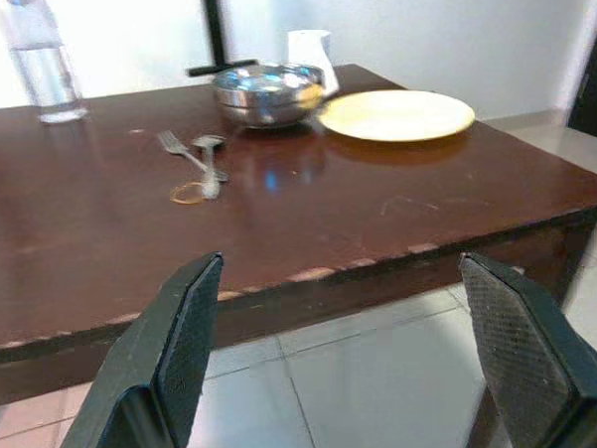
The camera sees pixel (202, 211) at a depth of 38.4 cm.
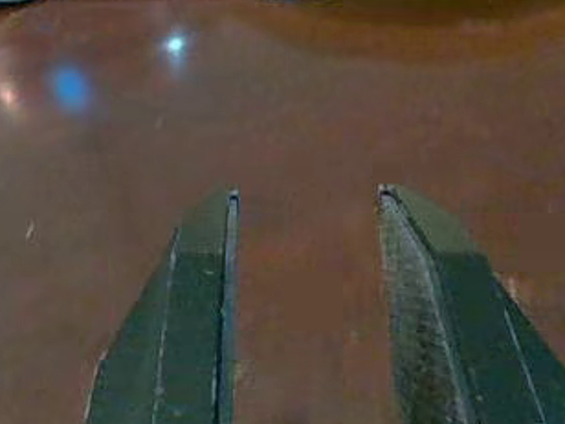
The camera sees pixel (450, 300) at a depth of 8.4 cm.
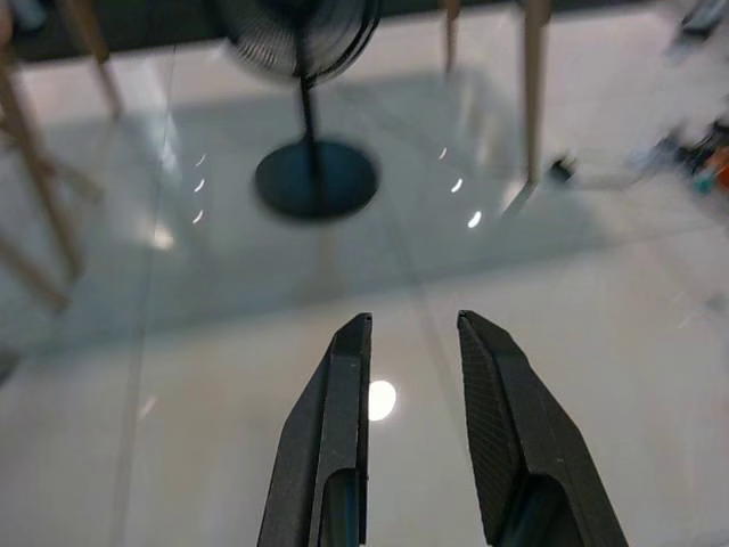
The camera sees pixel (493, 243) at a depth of 102.7 cm.
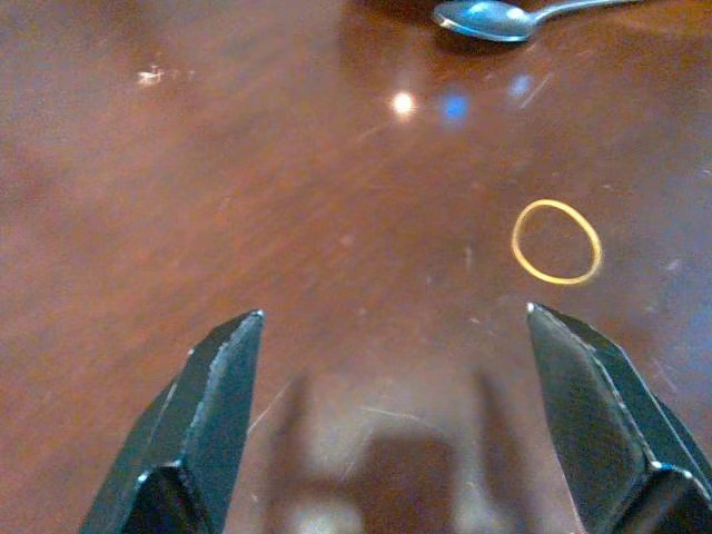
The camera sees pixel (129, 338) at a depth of 17.4 cm.
